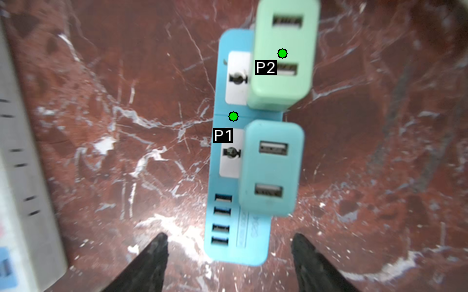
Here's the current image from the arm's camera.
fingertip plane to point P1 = 5.3 cm
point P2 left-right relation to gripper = right
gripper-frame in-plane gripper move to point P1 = right: 0.5 cm, then up: 5.3 cm
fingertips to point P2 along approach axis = 1.7 cm
